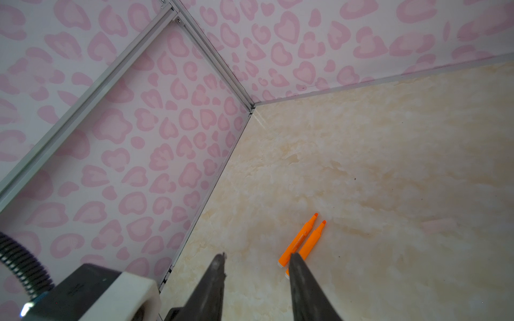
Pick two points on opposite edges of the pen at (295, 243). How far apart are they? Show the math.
Actual span ≈ 12.2 cm
Edges: (279, 265), (317, 214)
Apparent span = √((317 − 279)² + (265 − 214)²) = 64 px
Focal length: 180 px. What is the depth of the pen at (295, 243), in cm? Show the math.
Distance = focal length × actual span / apparent span = 180 × 12.2 / 64 = 34.3 cm
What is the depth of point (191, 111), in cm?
63.9
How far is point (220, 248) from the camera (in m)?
0.47
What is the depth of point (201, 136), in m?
0.67
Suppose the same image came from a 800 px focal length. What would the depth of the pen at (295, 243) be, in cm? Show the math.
Distance = focal length × actual span / apparent span = 800 × 12.2 / 64 = 152.5 cm
